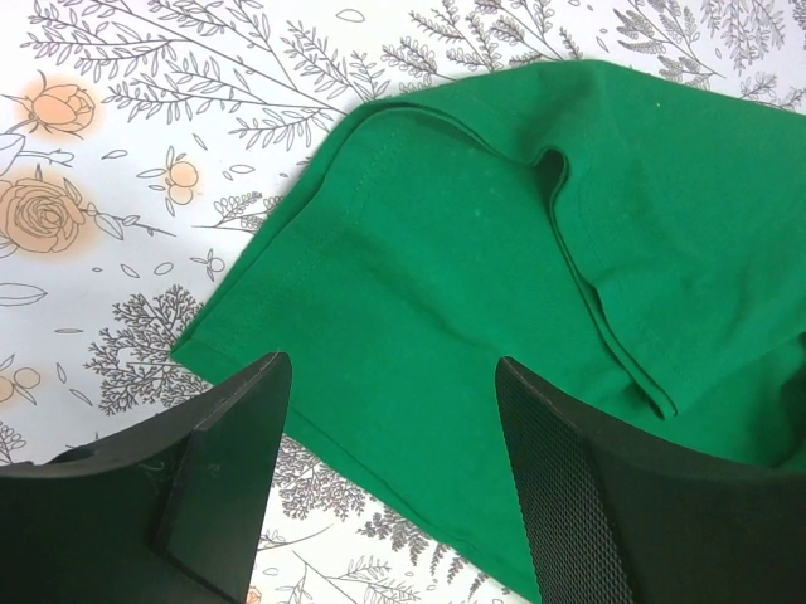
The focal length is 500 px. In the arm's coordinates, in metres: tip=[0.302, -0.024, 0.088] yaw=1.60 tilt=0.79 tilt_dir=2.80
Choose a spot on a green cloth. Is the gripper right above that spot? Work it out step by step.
Green cloth: pixel (588, 220)
Going straight down, the gripper lands at: (335, 324)
Gap right in the picture: about 0.126 m
Gap up in the picture: about 0.045 m
Picture right, in the arm's axes = (cos(yaw), sin(yaw)) = (cos(1.60), sin(1.60)) = (-0.029, 1.000)
Picture up, in the arm's axes = (-sin(yaw), cos(yaw)) = (-1.000, -0.029)
Move = gap right * picture right + gap up * picture up = 0.126 * (-0.029, 1.000) + 0.045 * (-1.000, -0.029) = (-0.049, 0.125) m
Goal = tip + move = (0.302, -0.024) + (-0.049, 0.125) = (0.253, 0.101) m
Distance to move = sqrt((-0.049)^2 + 0.125^2) = 0.134 m
Lined up (within 0.02 m)? 0.134 >= 0.02, so no
